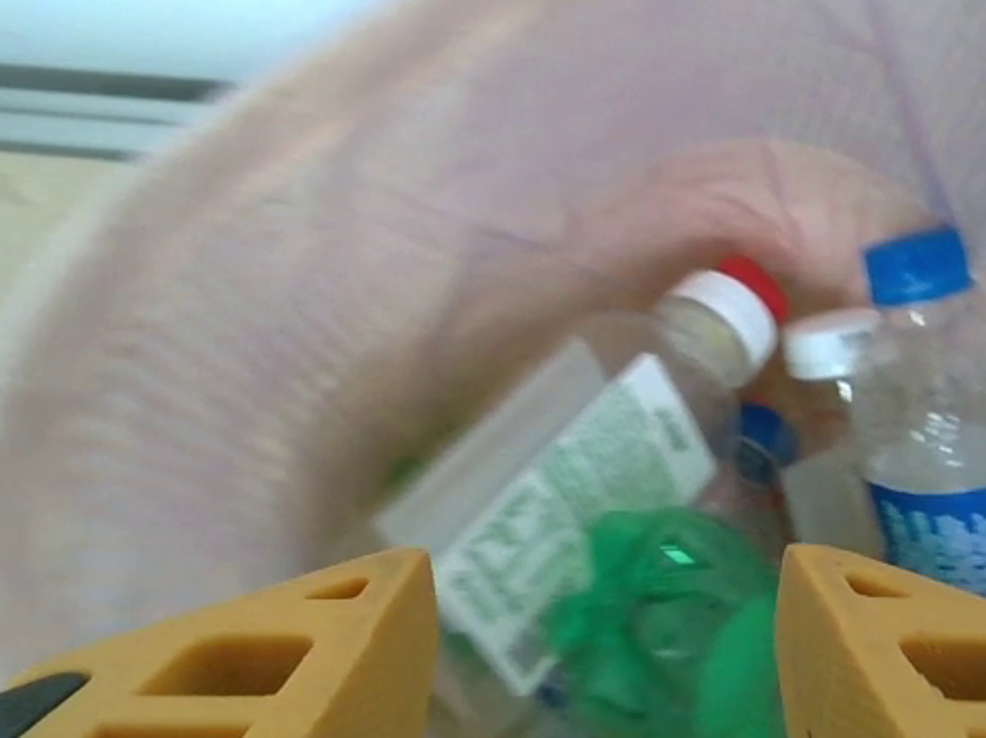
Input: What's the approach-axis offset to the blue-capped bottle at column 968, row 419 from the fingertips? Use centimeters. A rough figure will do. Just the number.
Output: 13
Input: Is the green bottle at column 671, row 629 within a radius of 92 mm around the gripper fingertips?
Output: No.
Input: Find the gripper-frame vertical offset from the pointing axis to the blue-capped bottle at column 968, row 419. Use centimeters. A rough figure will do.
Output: down: 7
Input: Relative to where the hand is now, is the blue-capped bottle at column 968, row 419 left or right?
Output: right
